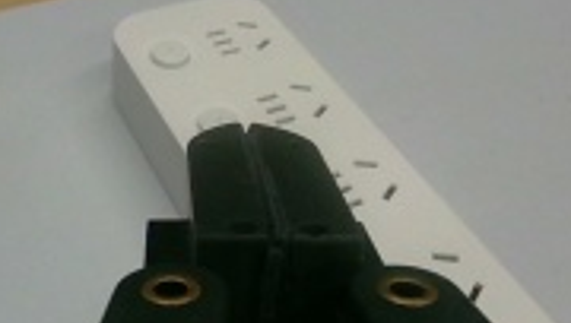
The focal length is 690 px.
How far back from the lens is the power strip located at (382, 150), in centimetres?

24.5 centimetres

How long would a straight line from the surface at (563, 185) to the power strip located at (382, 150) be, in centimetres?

8.9 centimetres

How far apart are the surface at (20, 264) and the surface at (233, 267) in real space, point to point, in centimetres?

17.0 centimetres

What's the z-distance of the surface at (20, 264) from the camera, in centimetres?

22.5 centimetres

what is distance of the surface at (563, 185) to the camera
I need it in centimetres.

28.9 centimetres

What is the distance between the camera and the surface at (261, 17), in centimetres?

29.4 centimetres

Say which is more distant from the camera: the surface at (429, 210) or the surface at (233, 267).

the surface at (429, 210)

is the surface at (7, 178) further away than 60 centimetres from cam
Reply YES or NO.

NO

